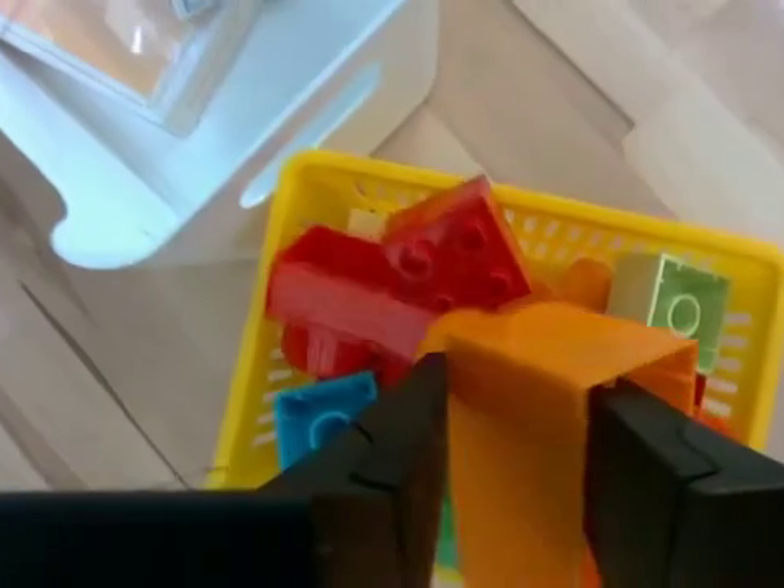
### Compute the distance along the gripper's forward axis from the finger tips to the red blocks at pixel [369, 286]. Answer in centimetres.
roughly 3.7 centimetres

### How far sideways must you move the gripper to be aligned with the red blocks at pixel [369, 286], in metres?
left: 0.035 metres

